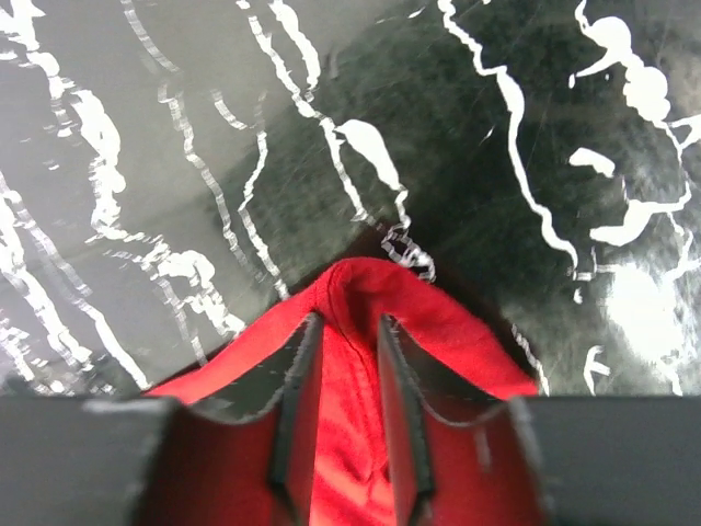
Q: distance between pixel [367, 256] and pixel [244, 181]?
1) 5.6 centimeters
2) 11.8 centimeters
1) 5.6 centimeters
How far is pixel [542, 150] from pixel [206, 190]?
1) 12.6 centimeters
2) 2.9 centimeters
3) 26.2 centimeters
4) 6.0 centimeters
1) 12.6 centimeters
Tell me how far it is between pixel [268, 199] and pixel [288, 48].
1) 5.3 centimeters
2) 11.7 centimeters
1) 5.3 centimeters
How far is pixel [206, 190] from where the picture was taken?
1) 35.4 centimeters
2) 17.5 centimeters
2) 17.5 centimeters
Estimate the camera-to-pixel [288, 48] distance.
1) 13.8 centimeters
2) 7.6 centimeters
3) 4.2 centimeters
1) 13.8 centimeters
